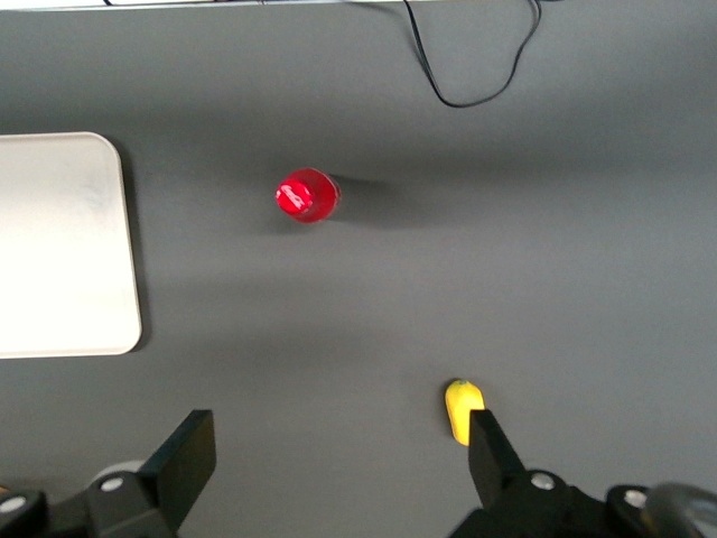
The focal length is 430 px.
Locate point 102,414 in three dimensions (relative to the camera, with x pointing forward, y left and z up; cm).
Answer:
(55.1, 33.7, -18.7)

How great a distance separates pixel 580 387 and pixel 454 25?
460 mm

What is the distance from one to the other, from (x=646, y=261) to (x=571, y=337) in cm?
12.7

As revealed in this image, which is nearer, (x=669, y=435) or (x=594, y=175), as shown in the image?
(x=594, y=175)

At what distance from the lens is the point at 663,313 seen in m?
0.527

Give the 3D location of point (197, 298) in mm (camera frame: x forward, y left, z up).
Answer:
(526, 203, -36)

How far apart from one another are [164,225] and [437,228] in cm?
32.5

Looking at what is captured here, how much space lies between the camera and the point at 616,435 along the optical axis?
0.554 meters

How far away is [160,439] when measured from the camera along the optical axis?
55.7 cm

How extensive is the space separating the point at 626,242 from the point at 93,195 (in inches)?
25.08

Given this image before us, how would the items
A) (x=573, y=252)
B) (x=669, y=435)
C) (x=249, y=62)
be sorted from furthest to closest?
(x=669, y=435), (x=573, y=252), (x=249, y=62)

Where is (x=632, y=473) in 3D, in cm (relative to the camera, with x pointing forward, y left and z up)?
(56.2, -35.4, -26.9)

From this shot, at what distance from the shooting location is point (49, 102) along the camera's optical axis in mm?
489

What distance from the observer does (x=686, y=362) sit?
21.16 inches

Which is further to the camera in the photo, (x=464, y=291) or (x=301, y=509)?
(x=301, y=509)

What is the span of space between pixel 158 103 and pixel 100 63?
7.7 centimetres

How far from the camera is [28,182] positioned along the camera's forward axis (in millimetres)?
504

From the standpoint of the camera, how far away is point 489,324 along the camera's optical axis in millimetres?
530

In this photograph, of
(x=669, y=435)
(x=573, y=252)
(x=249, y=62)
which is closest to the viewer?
(x=249, y=62)

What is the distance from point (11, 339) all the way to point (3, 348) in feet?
0.053

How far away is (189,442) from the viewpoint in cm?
12.1

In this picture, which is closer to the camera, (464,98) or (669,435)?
(464,98)

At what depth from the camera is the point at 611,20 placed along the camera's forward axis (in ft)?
1.553
